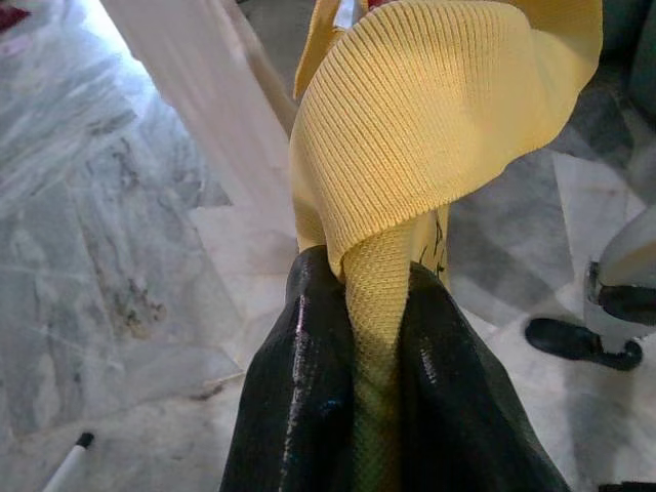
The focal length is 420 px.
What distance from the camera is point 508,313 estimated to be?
810 millimetres

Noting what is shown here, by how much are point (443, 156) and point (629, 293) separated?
49.2 centimetres

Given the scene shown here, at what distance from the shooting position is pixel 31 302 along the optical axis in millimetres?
1090

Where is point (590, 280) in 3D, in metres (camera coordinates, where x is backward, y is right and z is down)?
(-0.518, 0.323, 0.045)

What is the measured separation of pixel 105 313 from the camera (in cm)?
102.3

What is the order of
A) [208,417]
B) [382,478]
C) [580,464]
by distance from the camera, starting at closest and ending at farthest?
[382,478] → [580,464] → [208,417]

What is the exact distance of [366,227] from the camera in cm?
6.8

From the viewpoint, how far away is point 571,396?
713 mm

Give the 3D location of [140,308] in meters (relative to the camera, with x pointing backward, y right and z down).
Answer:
(-1.006, -0.463, 0.154)

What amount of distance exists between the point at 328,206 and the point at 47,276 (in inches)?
51.14

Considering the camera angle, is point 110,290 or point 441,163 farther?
point 110,290

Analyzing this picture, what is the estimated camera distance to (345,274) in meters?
0.070

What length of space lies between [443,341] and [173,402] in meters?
0.957

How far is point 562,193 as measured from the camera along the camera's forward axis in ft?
2.971

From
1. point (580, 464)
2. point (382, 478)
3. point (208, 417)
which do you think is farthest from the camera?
point (208, 417)

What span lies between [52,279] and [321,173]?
128.2 centimetres

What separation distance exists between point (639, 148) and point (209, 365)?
1.049 meters

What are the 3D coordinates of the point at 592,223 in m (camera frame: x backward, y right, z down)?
(-0.858, 0.539, -0.042)

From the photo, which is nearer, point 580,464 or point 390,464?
point 390,464

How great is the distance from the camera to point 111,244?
111.4 cm

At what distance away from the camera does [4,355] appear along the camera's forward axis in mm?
1035

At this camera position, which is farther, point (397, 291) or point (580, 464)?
point (580, 464)
